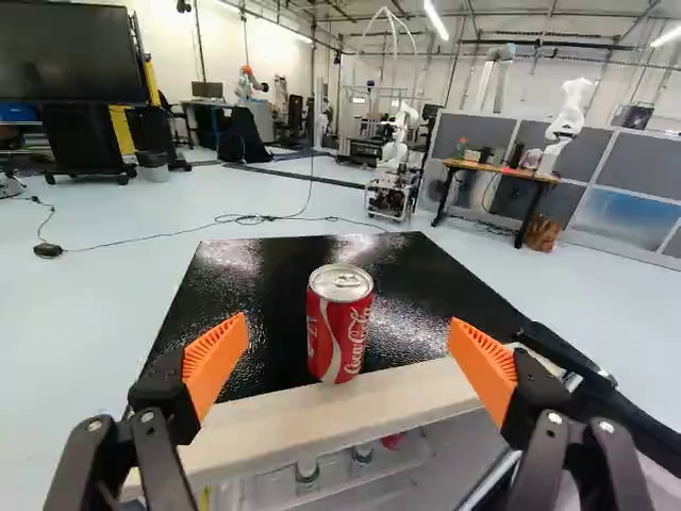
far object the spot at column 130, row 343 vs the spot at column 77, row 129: spot at column 77, row 129
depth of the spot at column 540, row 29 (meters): 6.03
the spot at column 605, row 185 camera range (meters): 2.68
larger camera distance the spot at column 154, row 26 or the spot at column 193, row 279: spot at column 154, row 26
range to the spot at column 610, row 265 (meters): 2.60
